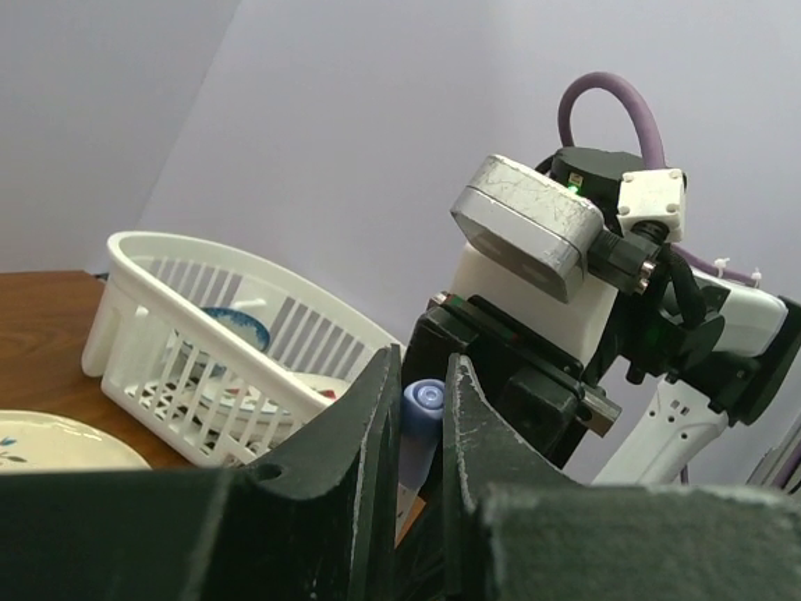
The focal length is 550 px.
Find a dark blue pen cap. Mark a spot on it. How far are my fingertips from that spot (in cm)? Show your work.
Where the fingertips would meet: pixel (424, 367), depth ~ 14.8 cm
Dark blue pen cap: pixel (425, 395), depth ~ 12.1 cm
Forward = object depth - fingertip depth = 12.1 - 14.8 = -2.7 cm
Right of the fingertips ~ 0.2 cm
Down from the fingertips ~ 0.2 cm
Straight-line distance = sqrt(forward**2 + right**2 + down**2) = sqrt((-2.7)**2 + 0.2**2 + 0.2**2) = 2.7 cm
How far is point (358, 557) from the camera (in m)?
0.076
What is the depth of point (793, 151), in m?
0.699
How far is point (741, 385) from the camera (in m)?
0.476
